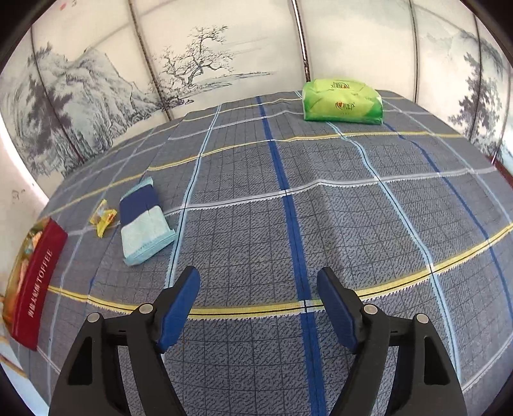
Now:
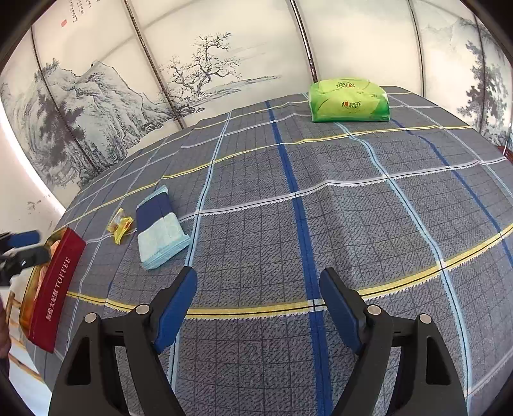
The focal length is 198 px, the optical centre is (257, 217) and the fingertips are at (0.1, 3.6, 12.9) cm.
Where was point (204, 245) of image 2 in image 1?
[190, 241]
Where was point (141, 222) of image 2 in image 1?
[124, 215]
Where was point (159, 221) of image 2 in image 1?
[144, 214]
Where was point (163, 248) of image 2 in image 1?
[148, 243]
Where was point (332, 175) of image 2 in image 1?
[324, 175]
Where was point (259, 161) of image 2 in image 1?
[249, 156]
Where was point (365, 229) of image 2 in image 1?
[356, 231]
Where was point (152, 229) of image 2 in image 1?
[136, 223]
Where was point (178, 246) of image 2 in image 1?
[163, 242]
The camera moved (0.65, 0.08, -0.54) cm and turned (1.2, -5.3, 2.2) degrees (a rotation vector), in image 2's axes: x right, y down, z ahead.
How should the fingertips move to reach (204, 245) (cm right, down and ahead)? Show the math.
In image 1: (190, 241)
Lens distortion: small
Without the rotation = (190, 241) rotated by (-1.2, 5.3, -2.2) degrees = (211, 247)
Shift in x = 211 − 204 = 7 px, too small to triangulate
Depth ≈ 18.1 cm
Right of the camera ≈ -5.0 cm
Down from the camera ≈ 2.7 cm
Offset = (right, down, depth) − fingertips = (-5.0, 2.7, 18.1) − (0.1, 3.6, 12.9) = (-5.1, -0.9, 5.2) cm
If I closed now, would that point be between the fingertips? no
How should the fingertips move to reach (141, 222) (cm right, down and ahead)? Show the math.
In image 1: (124, 215)
Lens distortion: too large to triangulate
Depth ≈ 21.3 cm
Right of the camera ≈ -14.2 cm
Down from the camera ≈ 0.7 cm
Offset = (right, down, depth) − fingertips = (-14.2, 0.7, 21.3) − (0.1, 3.6, 12.9) = (-14.3, -2.9, 8.4) cm
If I closed now, would that point be between the fingertips? no
